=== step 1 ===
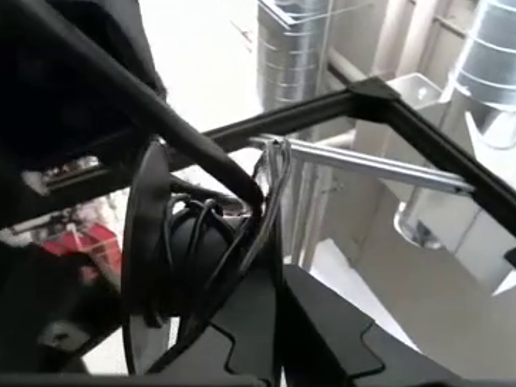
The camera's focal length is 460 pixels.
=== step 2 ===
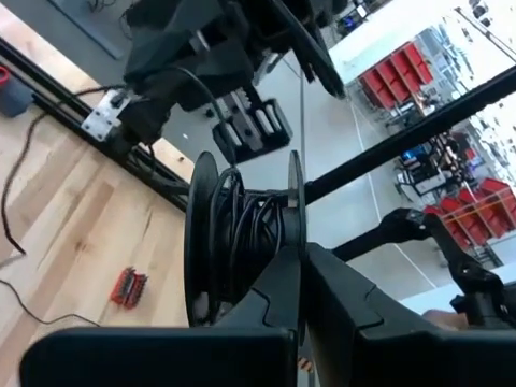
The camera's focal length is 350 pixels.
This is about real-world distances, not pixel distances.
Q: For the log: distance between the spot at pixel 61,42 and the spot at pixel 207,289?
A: 2.22 meters
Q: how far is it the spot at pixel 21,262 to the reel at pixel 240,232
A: 0.55 meters
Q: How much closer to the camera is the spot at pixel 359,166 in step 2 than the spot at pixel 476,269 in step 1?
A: 1.13 meters
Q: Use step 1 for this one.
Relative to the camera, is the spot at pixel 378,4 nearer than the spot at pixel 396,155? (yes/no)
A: No
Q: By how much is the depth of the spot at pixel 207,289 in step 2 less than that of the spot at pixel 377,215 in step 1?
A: 3.23 meters
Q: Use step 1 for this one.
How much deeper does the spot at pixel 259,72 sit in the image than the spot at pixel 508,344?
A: 0.55 meters
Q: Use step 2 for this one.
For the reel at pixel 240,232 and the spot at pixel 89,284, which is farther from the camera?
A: The spot at pixel 89,284
